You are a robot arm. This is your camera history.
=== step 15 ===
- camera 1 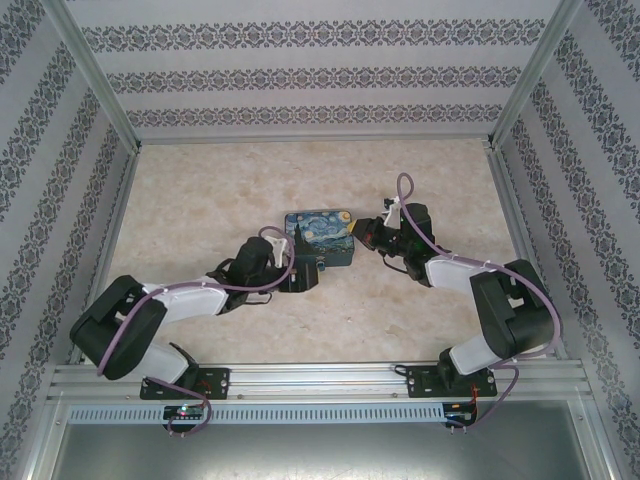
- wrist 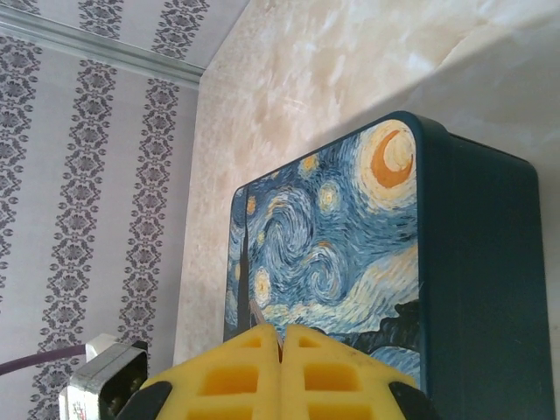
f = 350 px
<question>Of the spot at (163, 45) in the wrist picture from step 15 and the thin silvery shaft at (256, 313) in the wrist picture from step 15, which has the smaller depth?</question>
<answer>thin silvery shaft at (256, 313) in the wrist picture from step 15</answer>
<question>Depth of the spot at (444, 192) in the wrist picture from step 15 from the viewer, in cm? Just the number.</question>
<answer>11</answer>
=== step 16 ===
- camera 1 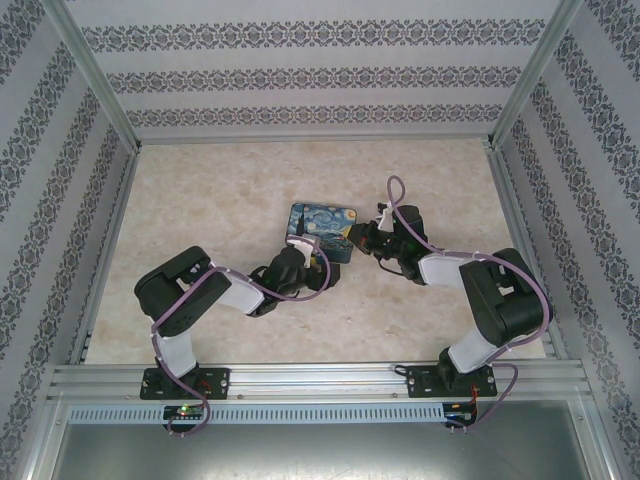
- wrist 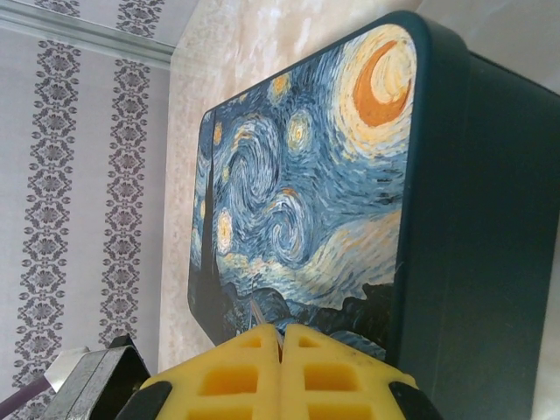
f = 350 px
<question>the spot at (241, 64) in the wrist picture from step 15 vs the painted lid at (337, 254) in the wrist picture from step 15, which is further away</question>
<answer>spot at (241, 64) in the wrist picture from step 15</answer>
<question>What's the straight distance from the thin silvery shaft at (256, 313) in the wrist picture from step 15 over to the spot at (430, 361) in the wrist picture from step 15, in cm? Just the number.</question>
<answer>12</answer>
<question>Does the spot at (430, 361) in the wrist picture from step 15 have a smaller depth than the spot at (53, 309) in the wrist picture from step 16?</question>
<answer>Yes.</answer>
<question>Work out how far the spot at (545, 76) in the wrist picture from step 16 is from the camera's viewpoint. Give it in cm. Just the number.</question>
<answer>12</answer>
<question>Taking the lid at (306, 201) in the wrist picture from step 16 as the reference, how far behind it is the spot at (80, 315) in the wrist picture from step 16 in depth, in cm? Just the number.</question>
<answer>55</answer>
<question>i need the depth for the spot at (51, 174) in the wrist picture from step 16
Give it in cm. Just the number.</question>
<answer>65</answer>
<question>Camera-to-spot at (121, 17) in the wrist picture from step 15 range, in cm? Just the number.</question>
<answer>64</answer>
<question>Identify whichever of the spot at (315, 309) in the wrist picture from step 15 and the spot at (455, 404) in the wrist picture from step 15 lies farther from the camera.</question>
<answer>spot at (315, 309) in the wrist picture from step 15</answer>
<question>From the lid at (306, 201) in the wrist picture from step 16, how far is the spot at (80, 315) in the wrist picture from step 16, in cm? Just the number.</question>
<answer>70</answer>
